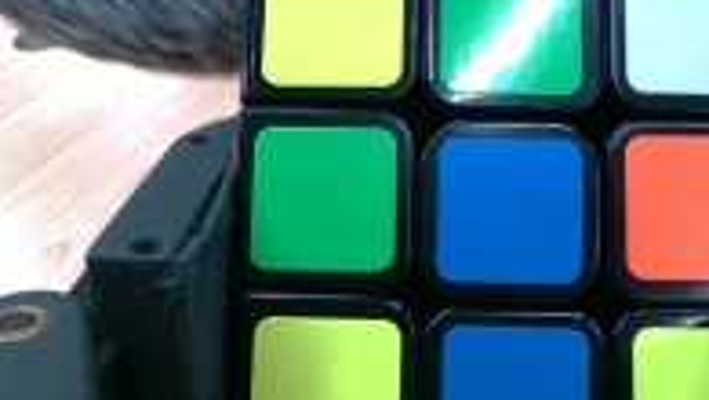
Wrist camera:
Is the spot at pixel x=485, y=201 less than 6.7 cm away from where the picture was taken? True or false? false
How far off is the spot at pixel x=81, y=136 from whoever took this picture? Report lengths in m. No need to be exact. Maybe 0.36 m.
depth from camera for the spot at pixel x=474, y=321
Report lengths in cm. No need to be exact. About 9 cm.
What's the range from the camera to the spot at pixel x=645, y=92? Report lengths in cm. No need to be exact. Maybe 8 cm.
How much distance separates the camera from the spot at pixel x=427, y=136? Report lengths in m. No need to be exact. Roughly 0.09 m.
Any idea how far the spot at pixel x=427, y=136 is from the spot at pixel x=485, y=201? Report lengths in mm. About 11 mm.
